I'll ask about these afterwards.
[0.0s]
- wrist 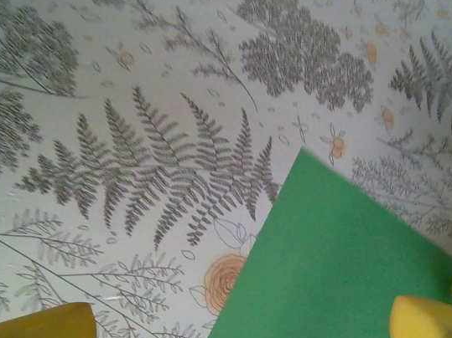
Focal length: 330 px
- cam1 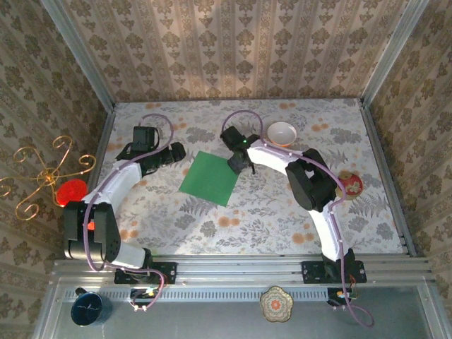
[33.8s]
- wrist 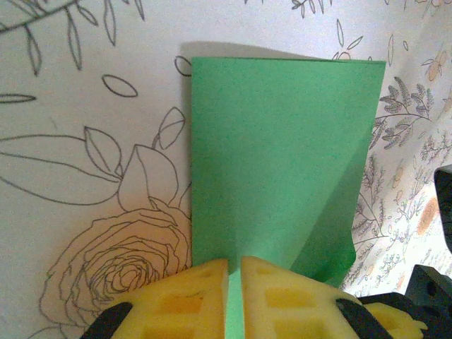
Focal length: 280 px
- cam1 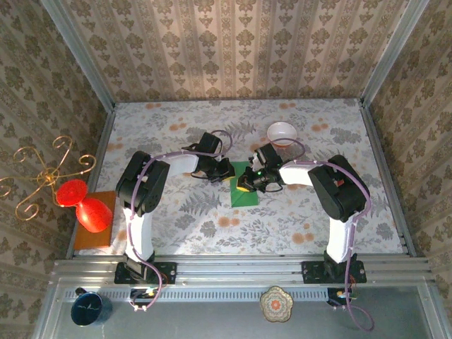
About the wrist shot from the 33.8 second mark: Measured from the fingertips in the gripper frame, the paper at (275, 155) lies 1 centimetre to the right, 4 centimetres up and 1 centimetre forward.
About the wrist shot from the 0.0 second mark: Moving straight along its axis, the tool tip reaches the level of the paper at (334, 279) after 12 centimetres.
